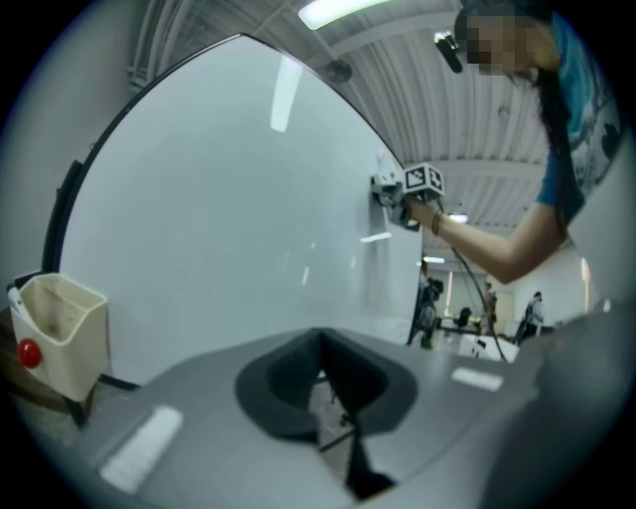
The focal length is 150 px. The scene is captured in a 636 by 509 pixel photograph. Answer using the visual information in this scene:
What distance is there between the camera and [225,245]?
210 mm

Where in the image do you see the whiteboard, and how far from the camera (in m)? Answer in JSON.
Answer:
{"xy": [218, 218], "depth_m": 0.202}

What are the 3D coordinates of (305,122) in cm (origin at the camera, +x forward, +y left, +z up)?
(29.9, 3.3, 32.4)

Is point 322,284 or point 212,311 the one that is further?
point 322,284

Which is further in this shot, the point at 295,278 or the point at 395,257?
the point at 395,257

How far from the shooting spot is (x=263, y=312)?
9.61 inches

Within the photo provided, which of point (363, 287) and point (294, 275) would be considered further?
point (363, 287)

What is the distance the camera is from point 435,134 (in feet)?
3.979

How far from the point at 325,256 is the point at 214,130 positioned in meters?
0.330

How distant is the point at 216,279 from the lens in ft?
0.657

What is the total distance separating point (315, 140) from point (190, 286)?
1.304 feet

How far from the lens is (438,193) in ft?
0.931

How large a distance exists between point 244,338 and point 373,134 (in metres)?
0.765

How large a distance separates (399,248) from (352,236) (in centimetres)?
31.0

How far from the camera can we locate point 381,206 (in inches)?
19.00

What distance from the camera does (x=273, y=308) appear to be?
0.255m

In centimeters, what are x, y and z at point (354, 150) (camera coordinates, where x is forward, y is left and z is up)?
(40.6, -11.0, 32.3)

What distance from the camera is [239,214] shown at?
8.77 inches

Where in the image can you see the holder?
(63,334)
